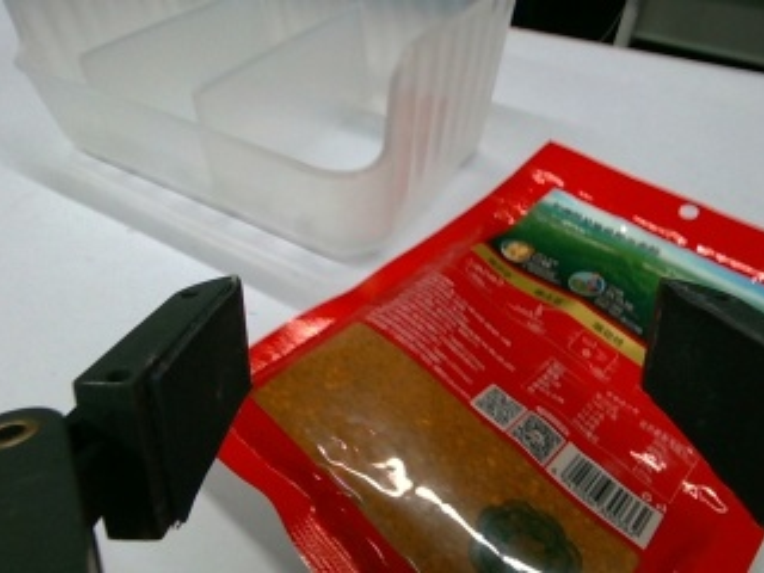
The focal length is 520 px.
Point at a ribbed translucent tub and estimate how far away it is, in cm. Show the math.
Pixel: (297, 108)
Endpoints: (63, 128), (481, 128)
Size in pixels = 481 - 63 = 418 px
Actual size ≈ 22.3 cm
Depth = focal length × actual size / size in pixels = 520 × 22.3 / 418 = 27.7 cm
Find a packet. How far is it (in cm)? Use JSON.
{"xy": [454, 442], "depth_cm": 16.0}
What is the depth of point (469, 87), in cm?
23.2
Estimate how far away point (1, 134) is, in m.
0.310
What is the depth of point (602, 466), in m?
0.164
